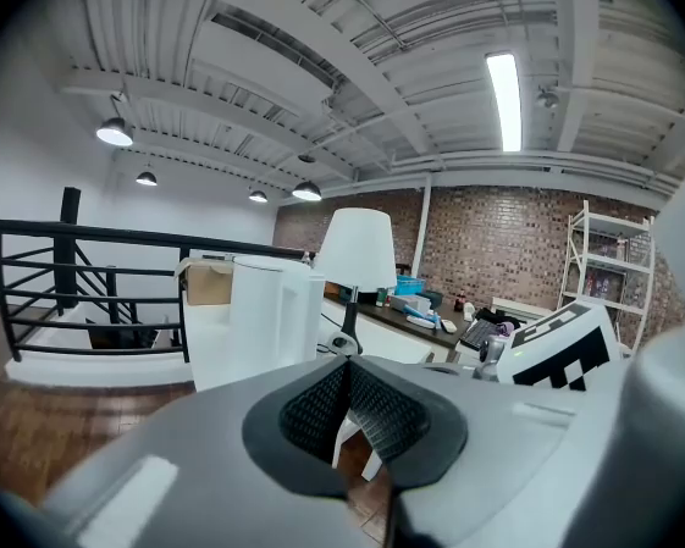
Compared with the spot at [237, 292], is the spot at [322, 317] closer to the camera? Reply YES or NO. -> NO
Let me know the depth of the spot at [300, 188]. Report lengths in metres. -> 2.83 metres
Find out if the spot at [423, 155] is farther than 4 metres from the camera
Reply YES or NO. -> NO
